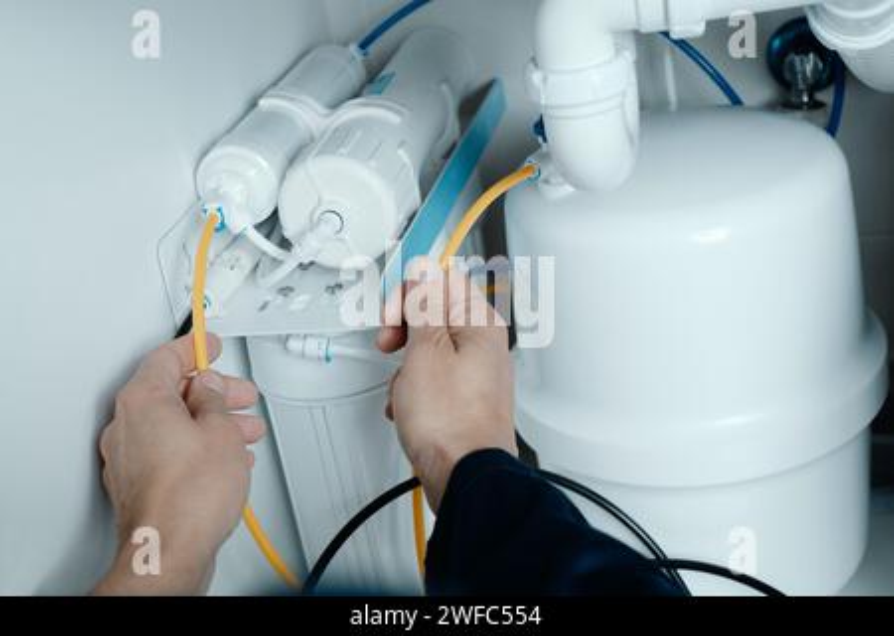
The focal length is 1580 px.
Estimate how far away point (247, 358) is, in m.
1.176
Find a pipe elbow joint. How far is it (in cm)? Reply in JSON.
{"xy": [591, 120], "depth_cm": 99.5}
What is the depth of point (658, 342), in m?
1.030
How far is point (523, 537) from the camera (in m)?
0.821
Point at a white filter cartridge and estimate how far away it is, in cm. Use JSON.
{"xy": [277, 136], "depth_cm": 113.8}
